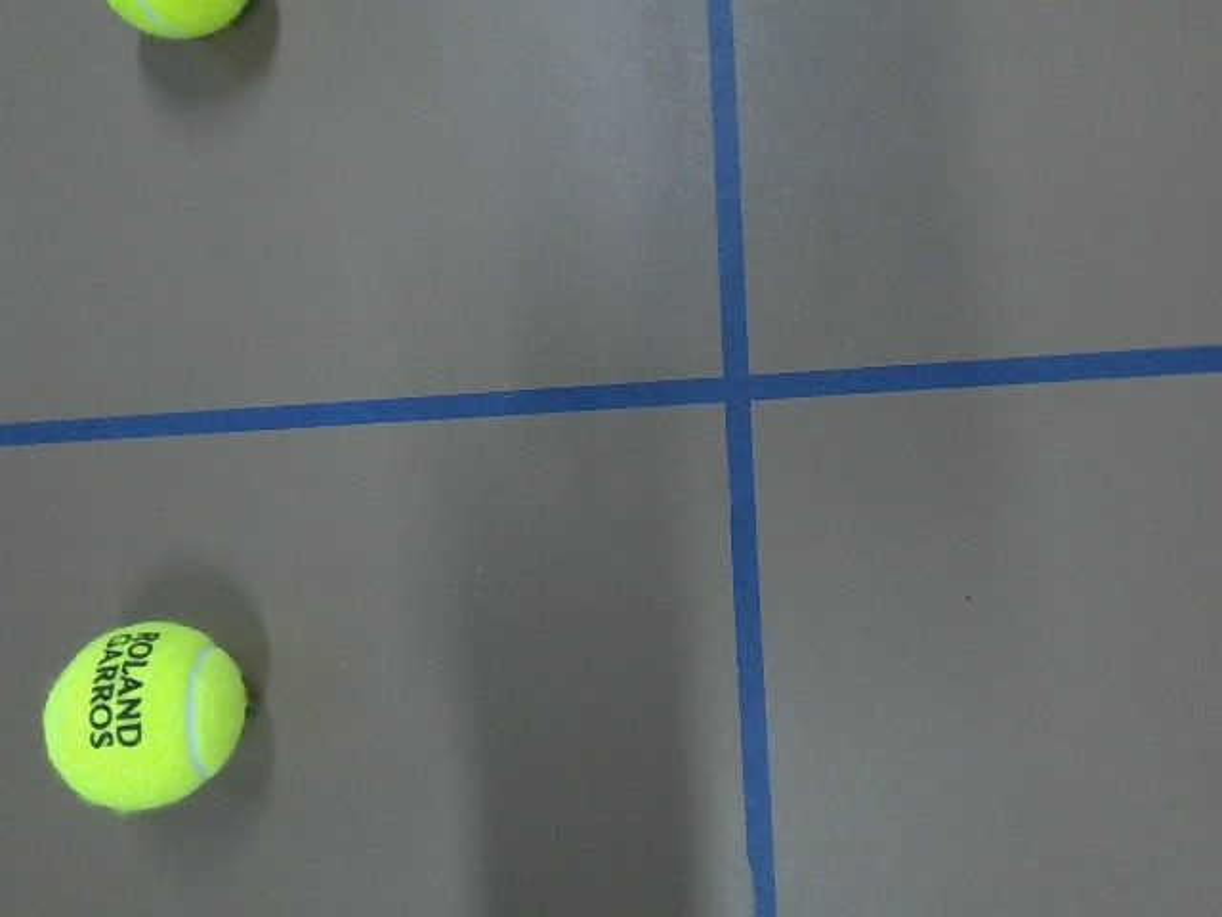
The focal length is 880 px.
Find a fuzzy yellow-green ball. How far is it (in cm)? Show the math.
Pixel: (146, 711)
Edge pixels: (86, 645), (201, 783)
Span in the image = √((201 − 86)² + (783 − 645)²) = 180 px
Real span ≈ 6.7 cm
Distance = focal length × real span ÷ span in the image = 880 × 6.7 ÷ 180 = 32.8 cm
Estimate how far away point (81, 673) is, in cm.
31.8
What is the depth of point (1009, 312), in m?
0.34
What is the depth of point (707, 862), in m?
0.34
